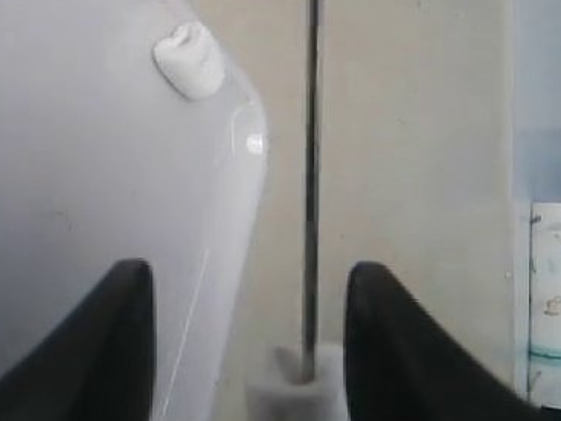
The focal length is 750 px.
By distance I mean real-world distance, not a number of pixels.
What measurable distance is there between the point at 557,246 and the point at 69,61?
79.4 cm

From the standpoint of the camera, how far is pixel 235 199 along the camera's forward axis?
31.4cm

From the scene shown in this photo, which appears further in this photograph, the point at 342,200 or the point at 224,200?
the point at 342,200

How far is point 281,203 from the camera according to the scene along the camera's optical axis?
1.199ft

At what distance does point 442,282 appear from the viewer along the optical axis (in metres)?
0.621

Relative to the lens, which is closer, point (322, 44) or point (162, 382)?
point (162, 382)

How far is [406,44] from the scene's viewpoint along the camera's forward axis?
1.739ft

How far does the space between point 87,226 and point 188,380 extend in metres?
0.082

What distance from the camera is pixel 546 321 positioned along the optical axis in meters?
0.918

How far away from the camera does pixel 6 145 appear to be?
0.207 meters

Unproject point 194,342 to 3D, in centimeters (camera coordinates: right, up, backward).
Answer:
(-3.3, -5.0, -29.3)

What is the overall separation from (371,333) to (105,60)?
0.551ft

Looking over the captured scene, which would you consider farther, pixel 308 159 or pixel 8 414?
pixel 308 159

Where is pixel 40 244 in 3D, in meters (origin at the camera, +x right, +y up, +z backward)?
(-0.070, -0.010, -0.220)

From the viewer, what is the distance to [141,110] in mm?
258

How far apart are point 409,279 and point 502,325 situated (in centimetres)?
31.3

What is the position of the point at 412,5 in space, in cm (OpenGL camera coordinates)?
(9.7, 15.0, -54.3)

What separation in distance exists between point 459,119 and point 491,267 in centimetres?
18.3

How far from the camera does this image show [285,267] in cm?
37.3

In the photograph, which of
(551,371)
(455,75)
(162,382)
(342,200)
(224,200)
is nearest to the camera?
(162,382)

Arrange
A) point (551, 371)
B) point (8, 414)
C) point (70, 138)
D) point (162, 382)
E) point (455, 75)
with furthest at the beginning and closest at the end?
point (551, 371) → point (455, 75) → point (162, 382) → point (70, 138) → point (8, 414)

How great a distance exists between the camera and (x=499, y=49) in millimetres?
793

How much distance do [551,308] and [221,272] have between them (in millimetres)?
701
